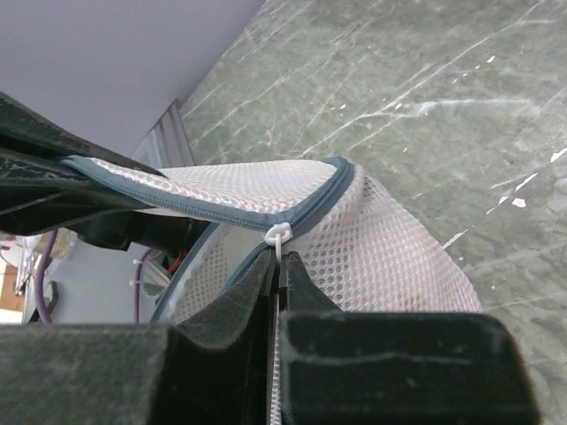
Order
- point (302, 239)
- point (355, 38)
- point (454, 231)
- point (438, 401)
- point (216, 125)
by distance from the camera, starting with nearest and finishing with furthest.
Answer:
point (438, 401), point (302, 239), point (454, 231), point (355, 38), point (216, 125)

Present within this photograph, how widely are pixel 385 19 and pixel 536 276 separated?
303 mm

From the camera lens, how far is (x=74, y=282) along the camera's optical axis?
2.355 feet

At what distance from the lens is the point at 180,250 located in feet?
1.583

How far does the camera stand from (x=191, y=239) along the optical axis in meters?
0.485

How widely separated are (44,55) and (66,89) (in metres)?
0.058

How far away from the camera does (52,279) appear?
800 mm

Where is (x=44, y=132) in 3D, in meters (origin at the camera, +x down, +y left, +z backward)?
(-0.032, 0.095, -0.154)

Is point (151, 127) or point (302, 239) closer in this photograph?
point (302, 239)

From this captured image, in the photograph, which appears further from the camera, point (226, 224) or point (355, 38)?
point (355, 38)

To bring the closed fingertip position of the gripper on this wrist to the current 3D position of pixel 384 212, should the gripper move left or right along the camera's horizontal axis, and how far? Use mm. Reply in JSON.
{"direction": "right", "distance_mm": 50}

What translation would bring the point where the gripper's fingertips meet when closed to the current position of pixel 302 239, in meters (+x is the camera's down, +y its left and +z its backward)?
(-0.007, -0.008, 0.000)

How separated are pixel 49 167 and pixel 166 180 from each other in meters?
0.044

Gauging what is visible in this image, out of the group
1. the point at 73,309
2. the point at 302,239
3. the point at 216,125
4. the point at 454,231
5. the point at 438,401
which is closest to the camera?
the point at 438,401

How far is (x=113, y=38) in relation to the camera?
58.7cm

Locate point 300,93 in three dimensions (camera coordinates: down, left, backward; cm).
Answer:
(-14.2, -2.1, -45.8)

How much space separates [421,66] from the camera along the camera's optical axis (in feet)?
1.147

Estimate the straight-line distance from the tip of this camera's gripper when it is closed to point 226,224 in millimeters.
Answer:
25

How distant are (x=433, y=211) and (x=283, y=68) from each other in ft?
0.995

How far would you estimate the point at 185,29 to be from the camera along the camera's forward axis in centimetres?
61.0

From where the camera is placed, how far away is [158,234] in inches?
18.10

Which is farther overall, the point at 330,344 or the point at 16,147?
the point at 16,147

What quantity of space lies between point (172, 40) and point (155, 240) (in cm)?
34.5

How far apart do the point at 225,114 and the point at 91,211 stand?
402mm

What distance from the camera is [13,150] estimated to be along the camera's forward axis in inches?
5.99

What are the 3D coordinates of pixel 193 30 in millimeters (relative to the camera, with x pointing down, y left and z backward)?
(-291, 143, -614)

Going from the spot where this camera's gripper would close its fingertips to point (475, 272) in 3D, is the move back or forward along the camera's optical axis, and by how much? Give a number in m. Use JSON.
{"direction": "forward", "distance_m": 0.108}
